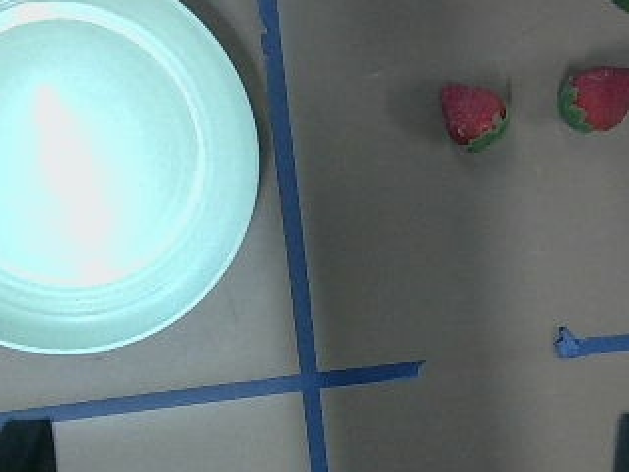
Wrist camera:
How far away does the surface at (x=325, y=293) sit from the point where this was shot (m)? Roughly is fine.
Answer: Approximately 0.50 m.
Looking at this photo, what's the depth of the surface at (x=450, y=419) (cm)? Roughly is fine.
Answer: I'd say 53 cm.
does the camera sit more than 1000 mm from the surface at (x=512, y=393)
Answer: No.
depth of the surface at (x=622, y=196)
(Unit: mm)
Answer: It's 499 mm away.
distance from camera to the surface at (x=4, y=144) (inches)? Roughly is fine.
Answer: Around 18 in.
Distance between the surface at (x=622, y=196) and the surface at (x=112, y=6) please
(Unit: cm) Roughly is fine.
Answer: About 28 cm, straight-line.
